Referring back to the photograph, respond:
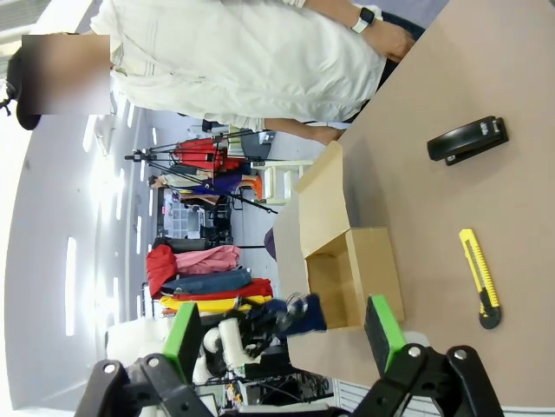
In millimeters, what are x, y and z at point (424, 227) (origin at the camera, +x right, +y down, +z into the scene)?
(245, 21, 485)

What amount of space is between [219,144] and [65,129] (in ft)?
6.61

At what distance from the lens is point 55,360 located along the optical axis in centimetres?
224.6

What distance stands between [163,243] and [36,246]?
1339mm

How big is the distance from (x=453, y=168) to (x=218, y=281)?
6.271ft

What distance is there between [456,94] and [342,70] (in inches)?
12.18

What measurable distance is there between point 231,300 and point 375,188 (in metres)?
1.63

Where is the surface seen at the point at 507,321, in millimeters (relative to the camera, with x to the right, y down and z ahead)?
(301, 139, 315)

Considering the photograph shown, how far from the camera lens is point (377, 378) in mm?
594

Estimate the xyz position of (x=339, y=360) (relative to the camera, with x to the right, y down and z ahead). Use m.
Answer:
(0.163, 0.387, 0.761)

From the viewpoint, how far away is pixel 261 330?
0.57m

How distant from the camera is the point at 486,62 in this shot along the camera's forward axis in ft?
1.08

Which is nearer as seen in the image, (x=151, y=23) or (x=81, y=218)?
(x=151, y=23)

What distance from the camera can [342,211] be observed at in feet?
1.94

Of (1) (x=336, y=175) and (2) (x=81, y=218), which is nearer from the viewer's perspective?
(1) (x=336, y=175)

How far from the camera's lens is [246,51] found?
581 mm

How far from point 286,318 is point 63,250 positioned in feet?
10.99

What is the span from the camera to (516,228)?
31.3 centimetres

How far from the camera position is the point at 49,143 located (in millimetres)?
2552

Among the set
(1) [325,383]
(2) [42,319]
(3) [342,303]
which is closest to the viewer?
(3) [342,303]

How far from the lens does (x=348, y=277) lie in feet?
2.42

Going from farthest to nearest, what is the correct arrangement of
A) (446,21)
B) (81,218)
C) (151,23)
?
1. (81,218)
2. (151,23)
3. (446,21)

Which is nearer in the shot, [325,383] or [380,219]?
[380,219]
